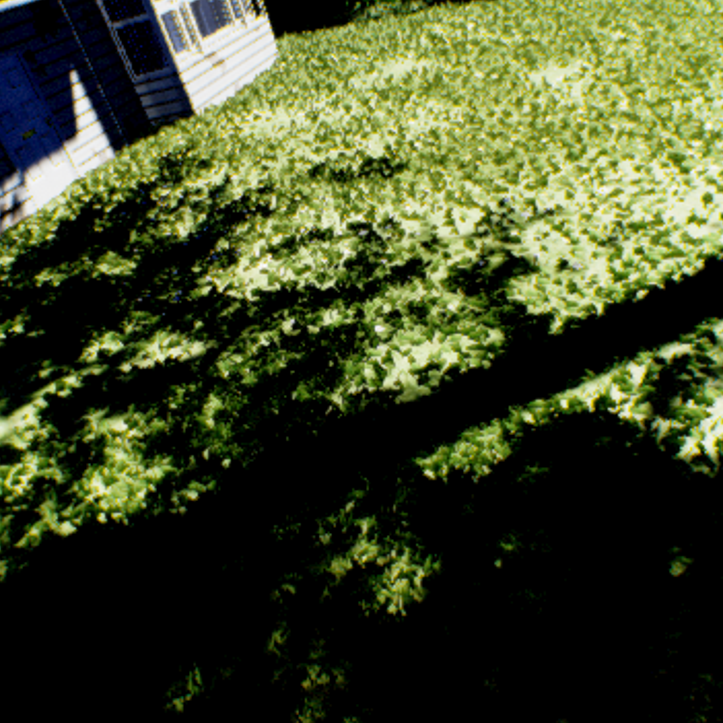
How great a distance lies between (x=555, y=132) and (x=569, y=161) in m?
1.03

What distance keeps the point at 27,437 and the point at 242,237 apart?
338 centimetres

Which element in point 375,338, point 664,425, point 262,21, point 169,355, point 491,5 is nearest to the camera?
point 664,425

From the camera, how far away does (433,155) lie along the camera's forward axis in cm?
886

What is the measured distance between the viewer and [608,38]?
12.1 m

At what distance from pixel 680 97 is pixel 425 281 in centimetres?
564

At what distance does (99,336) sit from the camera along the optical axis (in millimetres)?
6474

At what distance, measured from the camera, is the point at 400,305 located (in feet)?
19.6

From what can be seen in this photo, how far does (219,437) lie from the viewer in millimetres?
4914

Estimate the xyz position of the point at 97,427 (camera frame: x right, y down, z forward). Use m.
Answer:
(-2.12, 0.52, 5.24)

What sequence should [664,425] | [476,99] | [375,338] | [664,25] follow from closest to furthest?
[664,425] < [375,338] < [476,99] < [664,25]

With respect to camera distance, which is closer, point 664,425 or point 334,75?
point 664,425

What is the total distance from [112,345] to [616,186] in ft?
18.7

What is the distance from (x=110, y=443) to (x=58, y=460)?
42 cm

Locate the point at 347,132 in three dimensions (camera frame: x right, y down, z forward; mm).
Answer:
(-240, -3642, 10282)

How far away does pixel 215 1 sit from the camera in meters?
13.9

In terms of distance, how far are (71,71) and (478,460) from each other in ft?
34.7

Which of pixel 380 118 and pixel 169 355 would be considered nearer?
pixel 169 355

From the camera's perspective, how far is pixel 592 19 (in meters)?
13.4

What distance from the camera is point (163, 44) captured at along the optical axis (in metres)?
11.8

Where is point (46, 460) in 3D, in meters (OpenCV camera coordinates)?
(-2.42, 0.75, 4.99)

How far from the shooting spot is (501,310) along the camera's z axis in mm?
5604

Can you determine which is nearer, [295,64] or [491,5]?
[295,64]
